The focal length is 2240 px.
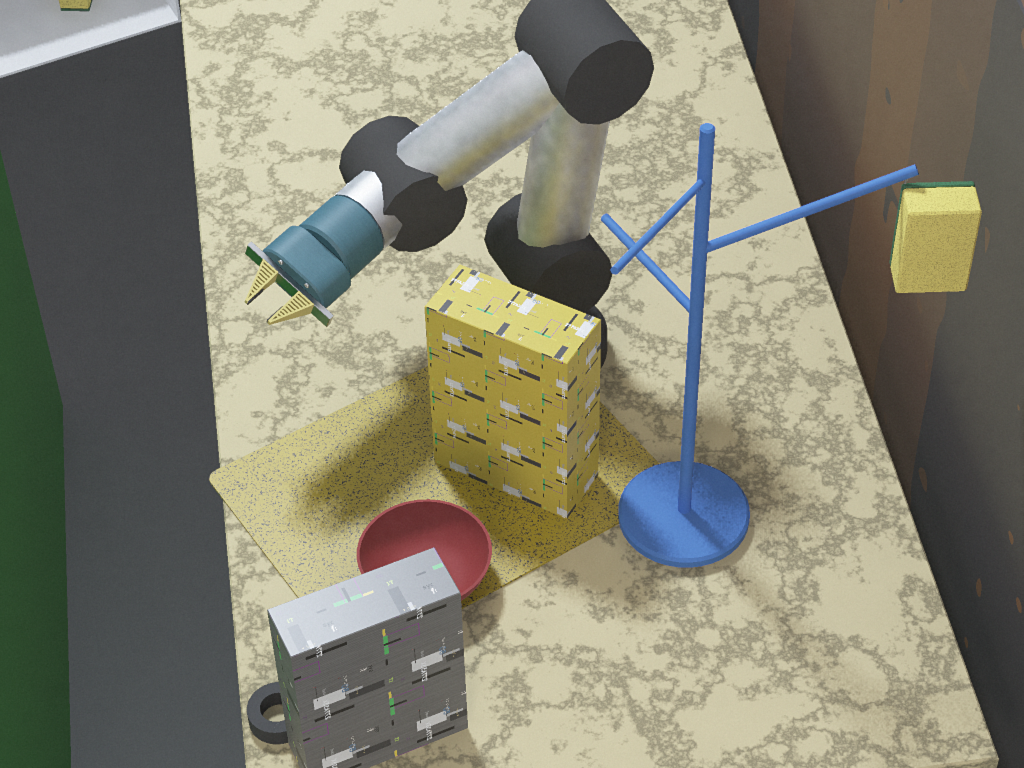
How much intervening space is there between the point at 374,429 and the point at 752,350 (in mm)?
412

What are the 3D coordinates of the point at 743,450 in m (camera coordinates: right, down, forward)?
(0.236, 0.068, 2.281)

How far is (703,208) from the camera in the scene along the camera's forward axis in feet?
6.247

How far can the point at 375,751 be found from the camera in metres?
2.016

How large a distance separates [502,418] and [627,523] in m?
0.164

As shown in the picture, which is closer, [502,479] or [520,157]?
[502,479]

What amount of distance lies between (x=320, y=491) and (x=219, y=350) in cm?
23.4

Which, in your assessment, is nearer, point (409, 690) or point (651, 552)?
point (409, 690)

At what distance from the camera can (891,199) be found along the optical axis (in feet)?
7.730

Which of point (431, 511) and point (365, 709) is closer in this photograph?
point (365, 709)

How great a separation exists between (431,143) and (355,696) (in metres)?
0.556

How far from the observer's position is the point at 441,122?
2163 mm

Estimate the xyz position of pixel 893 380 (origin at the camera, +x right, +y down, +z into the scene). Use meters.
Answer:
(0.416, -0.004, 2.439)

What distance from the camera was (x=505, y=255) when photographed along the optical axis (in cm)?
225.4

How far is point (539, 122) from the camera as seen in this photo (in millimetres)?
2126

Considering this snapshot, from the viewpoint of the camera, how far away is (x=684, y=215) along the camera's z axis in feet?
8.271

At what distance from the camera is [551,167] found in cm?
215.5

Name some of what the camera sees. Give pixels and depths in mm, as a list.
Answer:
- bowl [425, 532]: 2194 mm
